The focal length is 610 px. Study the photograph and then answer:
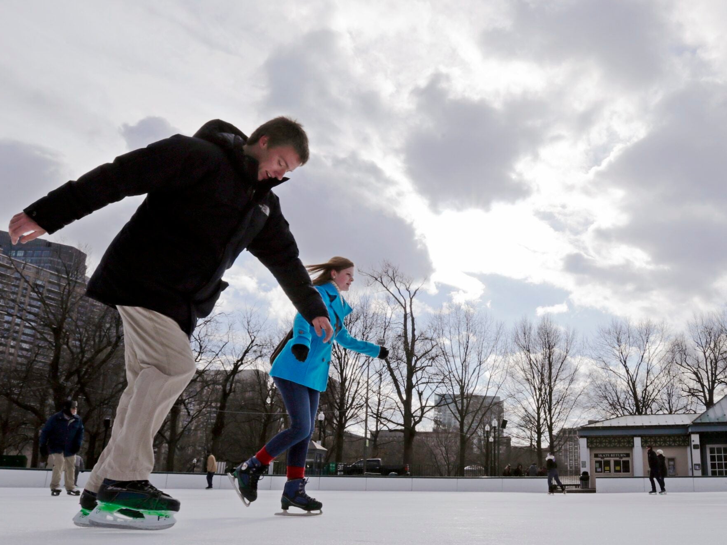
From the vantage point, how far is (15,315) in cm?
2652

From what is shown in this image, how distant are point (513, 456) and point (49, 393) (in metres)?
47.4

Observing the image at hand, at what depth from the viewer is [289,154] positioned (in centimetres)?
261

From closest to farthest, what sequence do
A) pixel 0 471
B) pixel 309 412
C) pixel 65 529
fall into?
1. pixel 65 529
2. pixel 309 412
3. pixel 0 471

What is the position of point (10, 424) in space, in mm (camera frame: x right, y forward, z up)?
(-16525, 29071, -7114)

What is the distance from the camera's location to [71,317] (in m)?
27.8

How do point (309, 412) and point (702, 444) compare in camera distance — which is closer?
point (309, 412)

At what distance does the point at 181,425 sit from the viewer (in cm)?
3841

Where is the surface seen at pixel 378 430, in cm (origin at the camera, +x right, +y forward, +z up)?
(88, 3502, -911)

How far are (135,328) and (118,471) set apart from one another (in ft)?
1.77

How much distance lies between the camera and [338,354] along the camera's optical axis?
112 ft

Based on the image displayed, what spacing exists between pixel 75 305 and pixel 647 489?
25.7m

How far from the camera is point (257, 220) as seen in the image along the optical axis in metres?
2.73

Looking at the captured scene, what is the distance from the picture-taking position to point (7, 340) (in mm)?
29460

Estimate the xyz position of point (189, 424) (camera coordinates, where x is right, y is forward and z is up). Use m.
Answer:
(-8.77, 31.09, -7.69)

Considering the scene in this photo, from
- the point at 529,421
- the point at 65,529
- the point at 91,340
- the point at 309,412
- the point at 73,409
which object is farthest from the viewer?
the point at 529,421

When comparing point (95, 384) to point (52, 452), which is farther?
point (95, 384)

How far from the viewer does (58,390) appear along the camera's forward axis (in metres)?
25.9

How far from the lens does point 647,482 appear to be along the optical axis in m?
23.4

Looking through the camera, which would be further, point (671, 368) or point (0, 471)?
point (671, 368)

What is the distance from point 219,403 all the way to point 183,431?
10.2 ft

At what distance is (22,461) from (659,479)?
65.2 feet

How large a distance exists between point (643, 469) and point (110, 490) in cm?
3665
